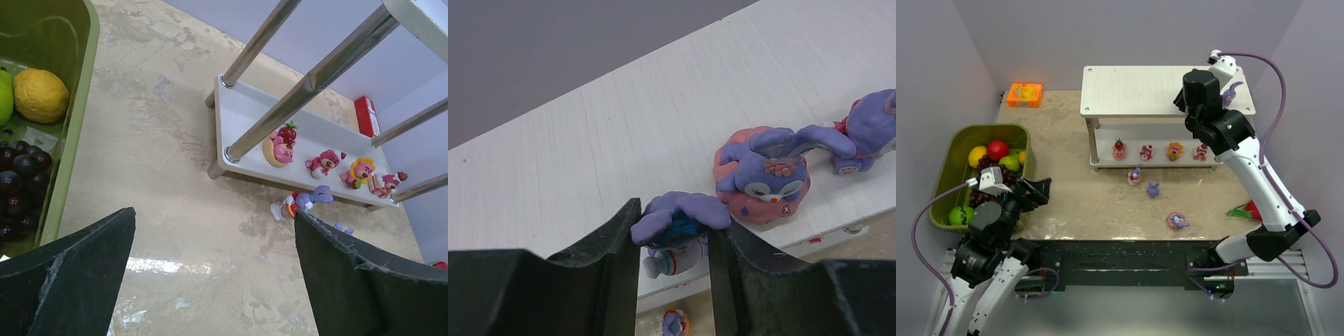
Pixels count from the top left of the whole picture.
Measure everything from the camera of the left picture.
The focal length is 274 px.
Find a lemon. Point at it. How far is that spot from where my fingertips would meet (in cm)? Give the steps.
Where the fingertips would meet: at (212, 215), depth ~ 14.8 cm
Lemon: at (41, 95), depth ~ 30.2 cm
Ahead = object depth - fingertip depth = 30.2 - 14.8 = 15.4 cm
Right of the fingertips ~ -20.1 cm
Down from the fingertips ~ -10.9 cm
Distance = sqrt(ahead**2 + right**2 + down**2) = sqrt(15.4**2 + (-20.1)**2 + (-10.9)**2) = 27.6 cm
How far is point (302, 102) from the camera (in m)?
0.320
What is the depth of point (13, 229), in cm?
25.9
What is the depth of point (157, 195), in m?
0.407
